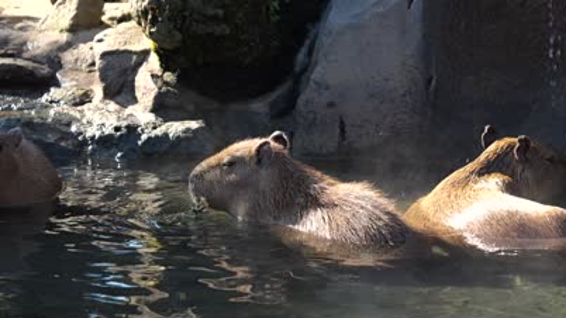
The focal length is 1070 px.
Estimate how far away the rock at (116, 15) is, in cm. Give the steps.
Endpoints: (101, 16), (132, 16)
Actual span: about 31.4 cm
Apparent span = 132 - 101 = 31 px
Depth = focal length * actual span / apparent span = 1070 * 31.4 / 31 = 1083.8 cm
